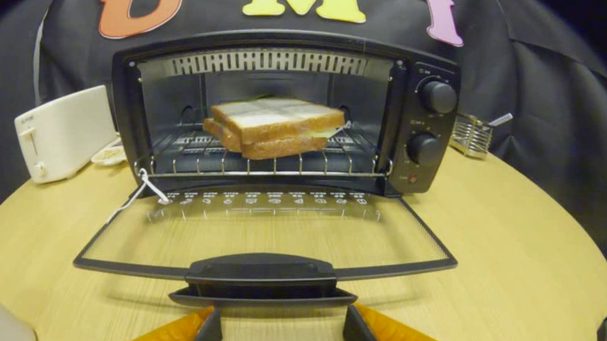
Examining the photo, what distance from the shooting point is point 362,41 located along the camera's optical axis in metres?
0.18

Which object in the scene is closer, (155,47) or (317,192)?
(155,47)

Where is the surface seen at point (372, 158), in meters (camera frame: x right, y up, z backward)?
(0.071, 0.016, -0.260)

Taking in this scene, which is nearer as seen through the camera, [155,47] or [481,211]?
[155,47]

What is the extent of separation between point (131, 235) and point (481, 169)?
580mm

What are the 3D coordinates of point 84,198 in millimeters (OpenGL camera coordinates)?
(-303, -25, -258)

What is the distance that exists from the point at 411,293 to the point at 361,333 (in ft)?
0.27

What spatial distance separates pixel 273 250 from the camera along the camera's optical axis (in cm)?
19.5

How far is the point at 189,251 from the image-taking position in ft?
0.61

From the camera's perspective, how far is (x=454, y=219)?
0.25 metres

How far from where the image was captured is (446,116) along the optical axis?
209 millimetres

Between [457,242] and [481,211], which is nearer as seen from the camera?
[457,242]

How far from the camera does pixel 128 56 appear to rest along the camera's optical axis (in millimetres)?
159

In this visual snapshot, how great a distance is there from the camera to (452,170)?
394 millimetres

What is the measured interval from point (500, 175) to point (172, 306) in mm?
589

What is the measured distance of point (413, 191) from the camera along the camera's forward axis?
0.26 metres

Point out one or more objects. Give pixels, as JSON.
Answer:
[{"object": "rack", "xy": [265, 158]}, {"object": "toaster oven", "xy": [284, 114]}]

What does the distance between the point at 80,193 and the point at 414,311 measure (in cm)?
44.0
